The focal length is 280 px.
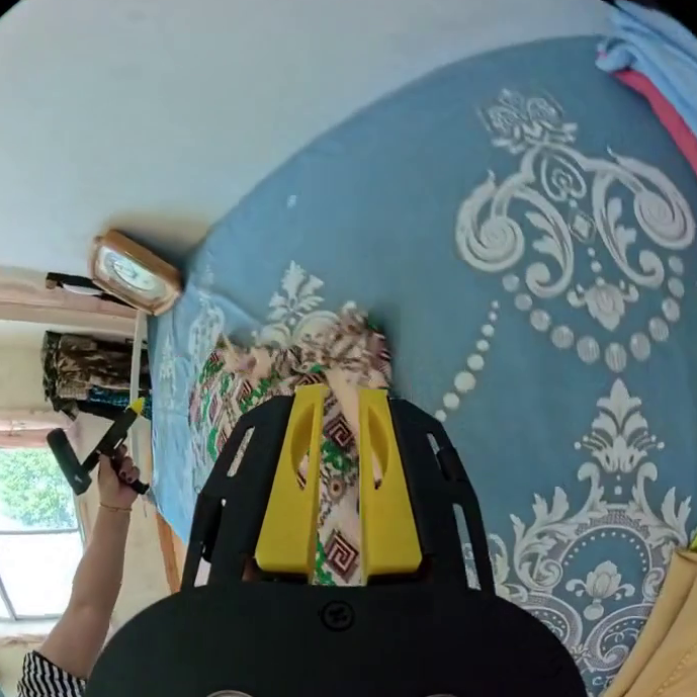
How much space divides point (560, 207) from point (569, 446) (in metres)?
0.228

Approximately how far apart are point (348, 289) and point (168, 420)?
3.028ft

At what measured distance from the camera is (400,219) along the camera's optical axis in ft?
1.156

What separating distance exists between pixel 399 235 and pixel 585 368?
260 millimetres

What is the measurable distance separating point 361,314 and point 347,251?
105 mm

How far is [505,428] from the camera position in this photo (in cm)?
23.0

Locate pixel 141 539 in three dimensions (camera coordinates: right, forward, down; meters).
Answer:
(-2.678, 2.435, 2.310)

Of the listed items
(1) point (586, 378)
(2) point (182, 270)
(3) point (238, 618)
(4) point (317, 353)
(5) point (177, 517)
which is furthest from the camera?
(2) point (182, 270)

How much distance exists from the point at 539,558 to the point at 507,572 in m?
0.036

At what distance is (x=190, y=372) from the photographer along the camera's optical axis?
793mm

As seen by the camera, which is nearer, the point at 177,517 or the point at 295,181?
the point at 295,181

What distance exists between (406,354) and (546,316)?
0.154 metres

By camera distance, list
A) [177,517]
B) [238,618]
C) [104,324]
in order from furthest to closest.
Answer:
[104,324] > [177,517] > [238,618]

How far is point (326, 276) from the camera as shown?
428 millimetres

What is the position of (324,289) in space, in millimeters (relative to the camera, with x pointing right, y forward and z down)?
(-36, 425, -89)

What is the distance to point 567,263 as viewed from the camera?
216mm

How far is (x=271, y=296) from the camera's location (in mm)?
522

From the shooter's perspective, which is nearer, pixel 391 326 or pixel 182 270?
pixel 391 326

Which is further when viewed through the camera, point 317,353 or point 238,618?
point 317,353

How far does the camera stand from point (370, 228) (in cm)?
38.3

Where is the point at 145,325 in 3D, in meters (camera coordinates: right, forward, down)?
(-0.952, 1.137, -0.145)

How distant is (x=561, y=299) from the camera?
0.709 ft

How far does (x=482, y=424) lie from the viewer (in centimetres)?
24.6
